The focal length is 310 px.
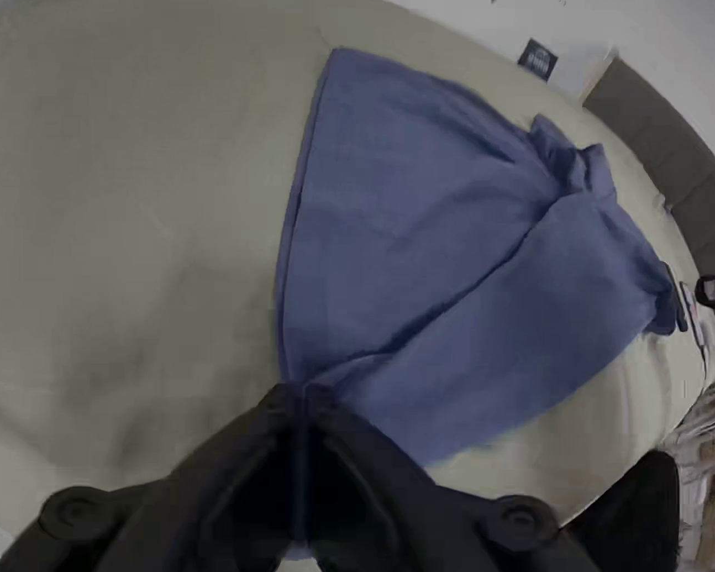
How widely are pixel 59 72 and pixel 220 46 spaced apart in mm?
154

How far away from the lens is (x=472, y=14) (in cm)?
77.0

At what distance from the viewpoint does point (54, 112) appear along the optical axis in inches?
4.76

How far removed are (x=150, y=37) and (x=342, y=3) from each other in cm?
46.4

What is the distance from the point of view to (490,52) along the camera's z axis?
2.408ft

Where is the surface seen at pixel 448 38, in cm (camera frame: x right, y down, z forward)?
(24.7, -57.4, 57.8)

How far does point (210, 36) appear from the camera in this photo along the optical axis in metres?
0.218

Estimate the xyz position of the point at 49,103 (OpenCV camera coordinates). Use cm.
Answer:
(-21.7, -13.0, 12.1)

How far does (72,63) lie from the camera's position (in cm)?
14.3

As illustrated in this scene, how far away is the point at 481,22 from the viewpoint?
795mm

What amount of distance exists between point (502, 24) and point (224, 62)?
1152 mm

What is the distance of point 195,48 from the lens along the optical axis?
0.199 meters

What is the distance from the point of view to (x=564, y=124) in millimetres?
544

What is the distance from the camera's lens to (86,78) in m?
0.142

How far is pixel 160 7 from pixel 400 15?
23.16 inches

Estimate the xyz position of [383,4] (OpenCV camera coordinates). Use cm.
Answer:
(11.3, -77.7, 64.1)
